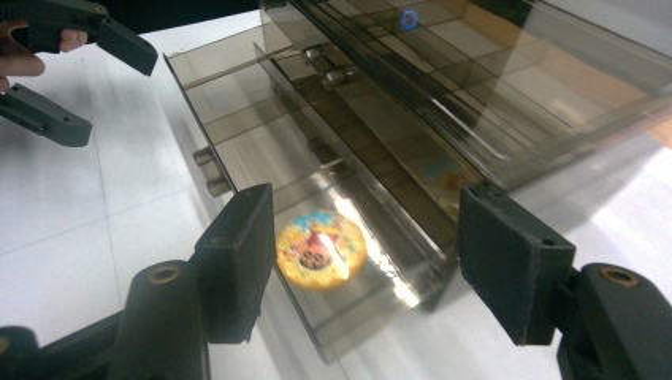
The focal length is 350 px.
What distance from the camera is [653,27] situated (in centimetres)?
114.3

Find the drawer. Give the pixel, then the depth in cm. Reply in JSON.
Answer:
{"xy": [240, 129], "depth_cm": 22.3}

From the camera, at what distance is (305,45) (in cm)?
20.1

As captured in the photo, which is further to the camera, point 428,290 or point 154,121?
point 154,121

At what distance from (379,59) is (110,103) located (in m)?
0.264

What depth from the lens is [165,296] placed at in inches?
2.42

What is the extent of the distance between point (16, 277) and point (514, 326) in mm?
255

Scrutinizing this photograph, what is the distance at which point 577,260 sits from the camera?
20.3 cm

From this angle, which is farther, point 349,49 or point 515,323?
point 349,49

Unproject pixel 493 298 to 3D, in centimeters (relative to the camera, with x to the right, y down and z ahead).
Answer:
(3.9, 2.7, 8.4)

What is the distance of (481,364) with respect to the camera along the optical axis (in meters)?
0.167

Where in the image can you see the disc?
(322,247)

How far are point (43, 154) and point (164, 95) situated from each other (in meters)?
0.101

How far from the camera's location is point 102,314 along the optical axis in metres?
0.184

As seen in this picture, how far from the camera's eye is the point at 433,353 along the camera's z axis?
17.0cm

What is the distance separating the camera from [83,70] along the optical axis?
0.331m

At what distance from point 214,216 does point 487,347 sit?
17.5 centimetres

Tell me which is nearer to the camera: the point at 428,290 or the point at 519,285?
the point at 519,285

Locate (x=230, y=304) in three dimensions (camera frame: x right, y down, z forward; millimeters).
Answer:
(-22, 24, 73)
